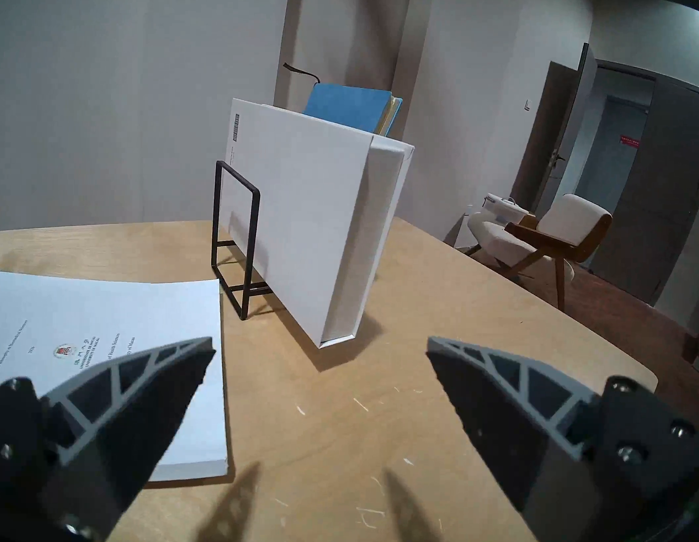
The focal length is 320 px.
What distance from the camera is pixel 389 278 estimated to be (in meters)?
0.488

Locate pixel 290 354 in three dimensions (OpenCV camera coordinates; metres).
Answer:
(-0.055, 0.080, 0.304)

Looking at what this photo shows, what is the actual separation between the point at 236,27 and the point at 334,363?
1.285 metres

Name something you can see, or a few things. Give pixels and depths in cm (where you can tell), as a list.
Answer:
- hardcover (305, 218): 26.0 cm
- notebook (347, 108): 32.4 cm
- wire rack (236, 242)

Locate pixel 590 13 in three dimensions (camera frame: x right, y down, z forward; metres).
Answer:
(2.675, -2.732, 2.718)

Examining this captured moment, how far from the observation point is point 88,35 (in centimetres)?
88.2

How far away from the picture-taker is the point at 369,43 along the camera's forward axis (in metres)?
1.565

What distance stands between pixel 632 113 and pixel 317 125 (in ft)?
19.404

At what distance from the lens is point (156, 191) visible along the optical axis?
115.6cm

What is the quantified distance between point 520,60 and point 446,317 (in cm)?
291.8

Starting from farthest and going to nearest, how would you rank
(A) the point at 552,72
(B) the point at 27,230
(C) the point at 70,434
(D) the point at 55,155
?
(A) the point at 552,72
(D) the point at 55,155
(B) the point at 27,230
(C) the point at 70,434

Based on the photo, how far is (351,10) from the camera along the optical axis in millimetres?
1420

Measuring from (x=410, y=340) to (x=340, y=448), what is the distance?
0.160 meters

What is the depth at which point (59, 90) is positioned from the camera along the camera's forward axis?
915 millimetres

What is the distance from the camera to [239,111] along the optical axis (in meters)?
0.355

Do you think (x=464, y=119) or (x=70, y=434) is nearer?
(x=70, y=434)

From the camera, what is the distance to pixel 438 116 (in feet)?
5.995

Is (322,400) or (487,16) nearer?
(322,400)
